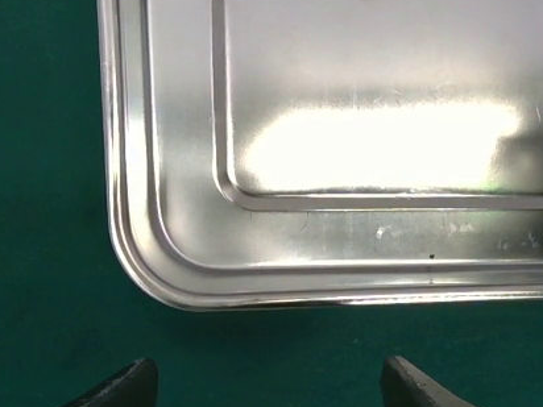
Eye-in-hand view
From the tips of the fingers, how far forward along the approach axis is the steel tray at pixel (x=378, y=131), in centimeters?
10.4
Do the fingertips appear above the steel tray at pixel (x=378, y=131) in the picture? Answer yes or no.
no
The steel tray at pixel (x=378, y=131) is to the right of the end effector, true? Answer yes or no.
yes
